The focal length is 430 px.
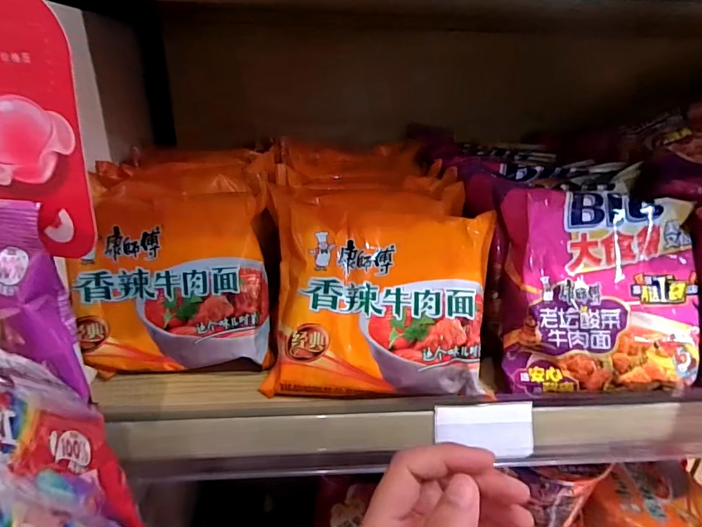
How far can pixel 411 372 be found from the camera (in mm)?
302

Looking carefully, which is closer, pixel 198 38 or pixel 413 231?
pixel 413 231

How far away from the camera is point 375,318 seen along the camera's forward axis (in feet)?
1.012

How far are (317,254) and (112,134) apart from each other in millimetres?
266

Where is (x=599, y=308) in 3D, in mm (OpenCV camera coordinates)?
(175, 32, 306)

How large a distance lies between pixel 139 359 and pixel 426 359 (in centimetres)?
21.8

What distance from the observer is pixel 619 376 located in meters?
0.305

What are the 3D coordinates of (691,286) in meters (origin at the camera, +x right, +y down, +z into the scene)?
(0.256, 0.018, 0.328)

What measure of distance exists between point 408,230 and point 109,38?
359 millimetres

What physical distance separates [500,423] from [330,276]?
16.5cm

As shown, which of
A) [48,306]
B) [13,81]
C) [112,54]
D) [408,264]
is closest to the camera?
[13,81]

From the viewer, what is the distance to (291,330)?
1.038ft

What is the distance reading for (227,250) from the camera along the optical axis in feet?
1.082

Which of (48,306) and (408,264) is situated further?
(408,264)

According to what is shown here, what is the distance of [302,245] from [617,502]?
0.443m

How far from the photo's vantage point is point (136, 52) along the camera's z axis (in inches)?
18.89

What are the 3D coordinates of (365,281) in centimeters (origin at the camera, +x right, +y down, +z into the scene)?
(1.0, 1.3, 31.9)

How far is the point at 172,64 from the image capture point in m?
0.500

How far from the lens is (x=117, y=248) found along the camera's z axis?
330 mm

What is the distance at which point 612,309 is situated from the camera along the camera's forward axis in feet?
0.996

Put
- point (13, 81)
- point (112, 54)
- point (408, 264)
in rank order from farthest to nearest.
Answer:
point (112, 54)
point (408, 264)
point (13, 81)

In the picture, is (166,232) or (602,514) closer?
(166,232)

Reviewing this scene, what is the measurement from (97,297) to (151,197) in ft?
0.282
